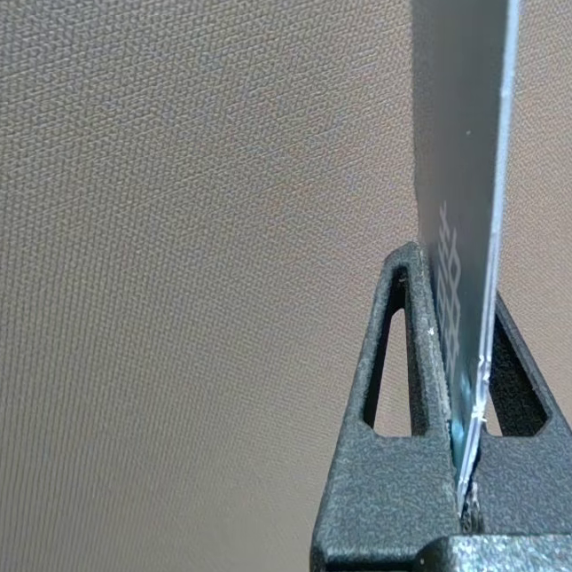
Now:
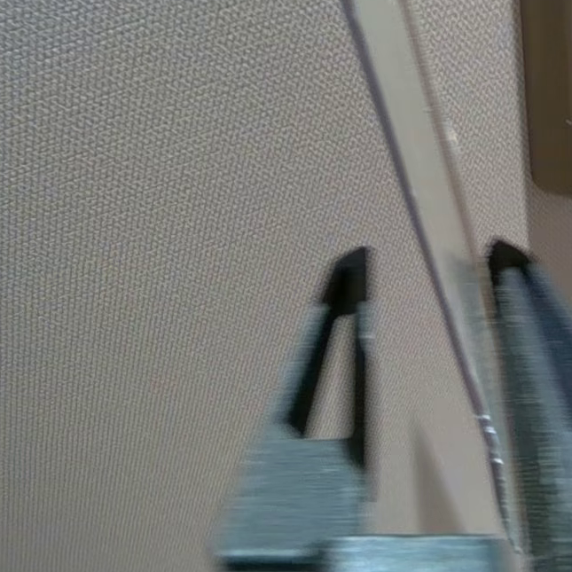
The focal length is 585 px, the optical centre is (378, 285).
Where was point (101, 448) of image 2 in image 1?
[245, 507]
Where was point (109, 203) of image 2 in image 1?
[298, 294]
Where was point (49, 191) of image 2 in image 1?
[258, 288]
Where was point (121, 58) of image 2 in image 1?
[331, 185]
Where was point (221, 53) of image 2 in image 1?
[397, 175]
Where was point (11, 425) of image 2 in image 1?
[180, 494]
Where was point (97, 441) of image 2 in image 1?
[243, 501]
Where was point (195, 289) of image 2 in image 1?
[344, 357]
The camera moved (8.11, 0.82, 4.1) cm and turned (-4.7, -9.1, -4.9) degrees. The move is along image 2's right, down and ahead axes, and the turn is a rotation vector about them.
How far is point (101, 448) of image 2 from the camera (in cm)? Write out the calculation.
In image 1: (245, 507)
Lens distortion: small
With the camera's turn undone = (245, 507) rotated by (4.7, 9.1, 4.9) degrees = (327, 441)
Parallax in x = 327 - 101 = 226 px
Pixels from centre = 327 - 378 = -51 px
Depth = (focal length * move right - pixels from centre * move ahead) / parallax = (585 * 8.11 - (-51) * 4.1) / 226 = (4744.35 - (-209.1)) / 226 = 4953.45 / 226 = 21.9 cm
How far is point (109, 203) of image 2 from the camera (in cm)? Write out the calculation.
In image 1: (298, 294)
Lens distortion: small
With the camera's turn undone = (298, 294) rotated by (4.7, 9.1, 4.9) degrees = (393, 243)
Parallax in x = 393 - 109 = 284 px
Pixels from centre = 393 - 378 = 15 px
Depth = (focal length * move right - pixels from centre * move ahead) / parallax = (585 * 8.11 - 15 * 4.1) / 284 = (4744.35 - 61.5) / 284 = 4682.85 / 284 = 16.5 cm
